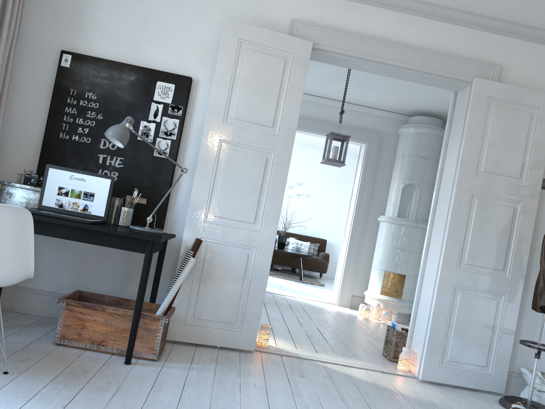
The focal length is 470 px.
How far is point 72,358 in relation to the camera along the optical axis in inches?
106

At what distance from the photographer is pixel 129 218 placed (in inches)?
125

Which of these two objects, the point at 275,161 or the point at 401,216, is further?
the point at 401,216

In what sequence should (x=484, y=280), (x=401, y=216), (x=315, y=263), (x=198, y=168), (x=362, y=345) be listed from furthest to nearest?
(x=315, y=263), (x=401, y=216), (x=362, y=345), (x=484, y=280), (x=198, y=168)

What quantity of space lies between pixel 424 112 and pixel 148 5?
4130mm

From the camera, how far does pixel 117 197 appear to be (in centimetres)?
325

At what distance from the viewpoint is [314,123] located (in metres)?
6.59

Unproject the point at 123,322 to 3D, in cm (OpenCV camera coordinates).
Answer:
(-91, 67, 288)

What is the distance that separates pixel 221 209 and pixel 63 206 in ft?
3.41

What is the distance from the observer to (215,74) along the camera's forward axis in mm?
3355

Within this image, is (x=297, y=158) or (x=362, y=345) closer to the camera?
(x=362, y=345)

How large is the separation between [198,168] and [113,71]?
95 centimetres

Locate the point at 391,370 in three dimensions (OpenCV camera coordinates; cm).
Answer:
(93, 123, 368)

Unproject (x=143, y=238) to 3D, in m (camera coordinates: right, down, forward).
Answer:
(-0.74, 0.15, 2.72)

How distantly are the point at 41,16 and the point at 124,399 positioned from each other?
9.11 feet

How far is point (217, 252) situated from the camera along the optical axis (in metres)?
3.39

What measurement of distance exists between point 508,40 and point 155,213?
3037mm

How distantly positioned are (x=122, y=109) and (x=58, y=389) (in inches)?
77.9

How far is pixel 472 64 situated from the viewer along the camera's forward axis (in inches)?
143

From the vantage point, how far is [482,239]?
3588 millimetres

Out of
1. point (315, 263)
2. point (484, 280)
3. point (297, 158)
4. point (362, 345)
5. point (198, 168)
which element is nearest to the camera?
point (198, 168)

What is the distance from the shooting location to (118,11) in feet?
11.4

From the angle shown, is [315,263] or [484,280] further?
[315,263]
